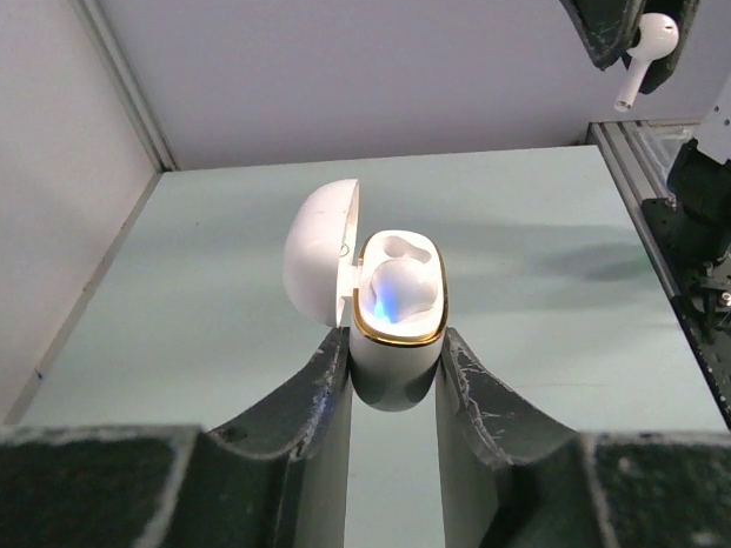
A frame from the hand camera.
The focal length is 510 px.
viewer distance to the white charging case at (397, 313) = 11.4 centimeters
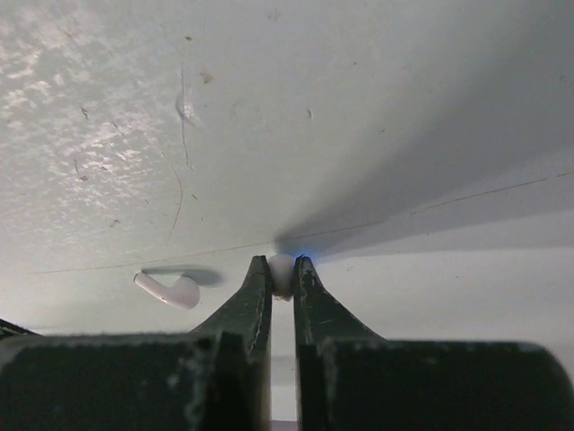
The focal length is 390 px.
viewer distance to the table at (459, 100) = 8.8 centimeters
